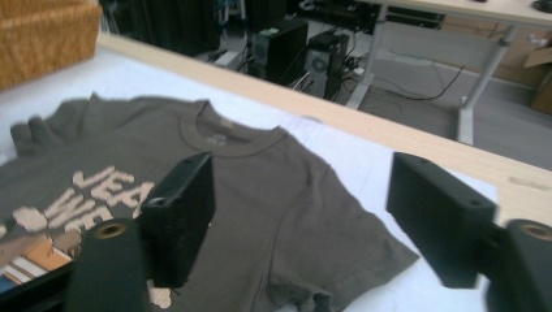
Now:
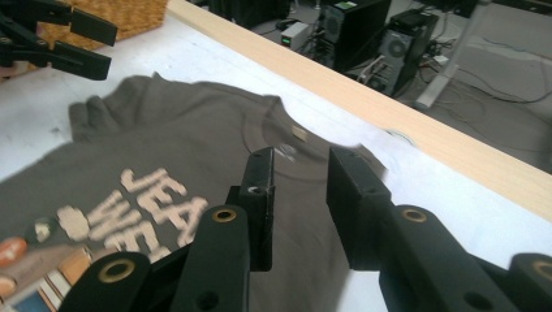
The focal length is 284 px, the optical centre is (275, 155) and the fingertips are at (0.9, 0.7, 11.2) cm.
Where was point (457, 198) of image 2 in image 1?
[353, 152]
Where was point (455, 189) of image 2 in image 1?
[351, 146]
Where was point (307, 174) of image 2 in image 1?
[237, 152]
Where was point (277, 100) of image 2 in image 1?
[206, 103]
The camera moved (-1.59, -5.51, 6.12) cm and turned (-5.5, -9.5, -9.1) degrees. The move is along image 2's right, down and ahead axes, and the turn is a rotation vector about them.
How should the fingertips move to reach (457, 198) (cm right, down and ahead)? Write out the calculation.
Same point in image 1: (353, 152)
Lens distortion: small
With the camera's turn undone = (353, 152) rotated by (5.5, 9.5, 9.1) degrees = (408, 141)
Shift in y = 141 - 198 = -57 px
Pixels from centre = 141 - 155 = -14 px
Depth = (focal length * move down - pixels from centre * move ahead) / shift = (284 * (-5.51) - (-14) * 6.12) / (-57) = (-1564.84 - (-85.68)) / (-57) = -1479.16 / (-57) = 26.0 cm
Right of the camera ≈ 16.8 cm
Down from the camera ≈ 3.9 cm
From the fingertips = (right, down, depth) - fingertips = (16.8, 3.9, 26.0) - (0.9, 0.7, 11.2) = (15.9, 3.2, 14.8) cm
Is that point where the fingertips would close? no
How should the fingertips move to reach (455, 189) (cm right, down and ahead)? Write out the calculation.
Same point in image 1: (351, 146)
Lens distortion: small
With the camera's turn undone = (351, 146) rotated by (5.5, 9.5, 9.1) degrees = (408, 134)
Shift in y = 134 - 189 = -55 px
Pixels from centre = 134 - 155 = -21 px
Depth = (focal length * move down - pixels from centre * move ahead) / shift = (284 * (-5.51) - (-21) * 6.12) / (-55) = (-1564.84 - (-128.52)) / (-55) = -1436.32 / (-55) = 26.1 cm
Right of the camera = (x - centre x) * depth / focal length = (455 - 275) * 26.1 / 284 = 16.5 cm
Down from the camera = (y - centre y) * depth / focal length = (189 - 155) * 26.1 / 284 = 3.1 cm
From the fingertips = (right, down, depth) - fingertips = (16.5, 3.1, 26.1) - (0.9, 0.7, 11.2) = (15.6, 2.4, 14.9) cm
Is that point where the fingertips would close? no
